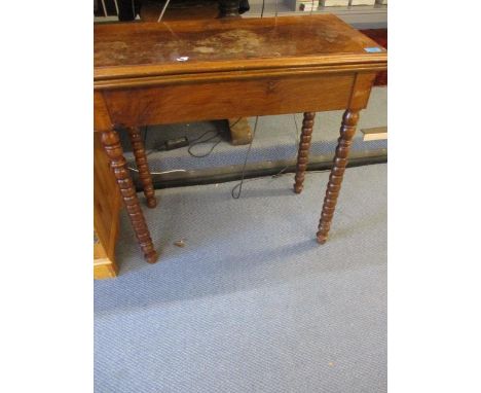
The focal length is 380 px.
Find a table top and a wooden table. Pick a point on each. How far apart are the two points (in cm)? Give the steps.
Table top: pixel (227, 45), depth ≈ 112.7 cm
Wooden table: pixel (229, 86), depth ≈ 107.0 cm
Offset across the image ≈ 13.7 cm
Depth offset = 112.7 - 107.0 = 5.7 cm
Straight-line distance = √(offset across the image² + depth offset²) = √(13.7² + 5.7²) = 14.8 cm
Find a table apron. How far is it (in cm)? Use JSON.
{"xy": [234, 99], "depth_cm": 109.8}
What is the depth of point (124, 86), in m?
1.008
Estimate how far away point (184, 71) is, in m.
1.012
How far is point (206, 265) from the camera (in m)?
1.534
